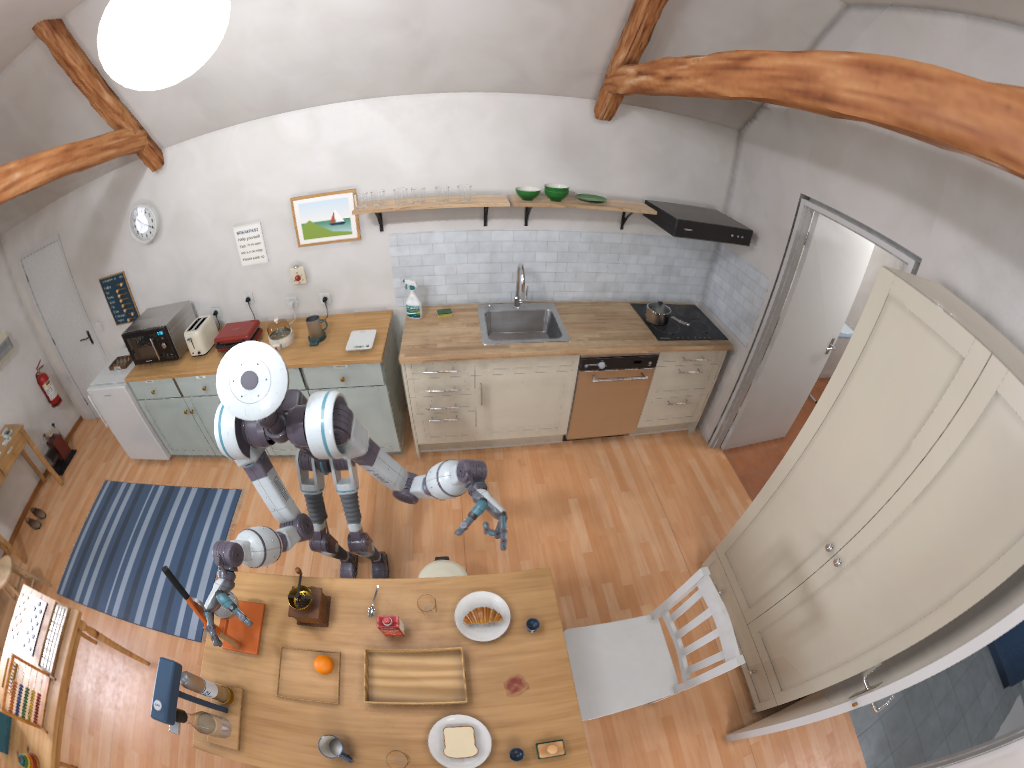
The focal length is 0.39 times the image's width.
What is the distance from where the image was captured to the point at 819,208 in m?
1.607

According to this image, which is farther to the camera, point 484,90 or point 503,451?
point 503,451

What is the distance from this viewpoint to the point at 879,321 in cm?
94.0

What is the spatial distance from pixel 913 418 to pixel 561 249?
223.6cm

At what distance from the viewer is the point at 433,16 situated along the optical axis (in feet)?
4.299

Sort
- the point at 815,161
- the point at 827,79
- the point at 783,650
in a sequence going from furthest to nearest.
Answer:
the point at 815,161 > the point at 783,650 > the point at 827,79

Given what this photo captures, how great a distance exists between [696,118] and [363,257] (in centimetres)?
239.3

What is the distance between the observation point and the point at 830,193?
1.507 m

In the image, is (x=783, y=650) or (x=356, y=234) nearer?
(x=783, y=650)

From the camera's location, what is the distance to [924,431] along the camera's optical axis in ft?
2.500

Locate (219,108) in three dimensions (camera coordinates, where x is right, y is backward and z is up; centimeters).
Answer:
(-170.5, -150.5, 160.6)

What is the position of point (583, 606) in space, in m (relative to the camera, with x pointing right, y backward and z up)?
(0.401, -1.994, -1.248)

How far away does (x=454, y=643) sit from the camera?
1.189 meters

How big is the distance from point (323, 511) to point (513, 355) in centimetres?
133.8

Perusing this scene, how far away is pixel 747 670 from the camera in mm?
1494

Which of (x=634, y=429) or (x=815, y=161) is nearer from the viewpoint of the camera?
(x=815, y=161)

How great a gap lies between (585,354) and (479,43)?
1867 millimetres

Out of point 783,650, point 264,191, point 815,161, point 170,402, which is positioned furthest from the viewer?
point 170,402

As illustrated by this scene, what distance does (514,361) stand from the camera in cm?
239.8

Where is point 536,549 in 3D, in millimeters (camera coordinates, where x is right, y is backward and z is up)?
(148, -2287, -1000)

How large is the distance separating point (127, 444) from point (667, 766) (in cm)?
444.1

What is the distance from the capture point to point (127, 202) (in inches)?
67.70

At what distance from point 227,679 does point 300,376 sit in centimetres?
175.0
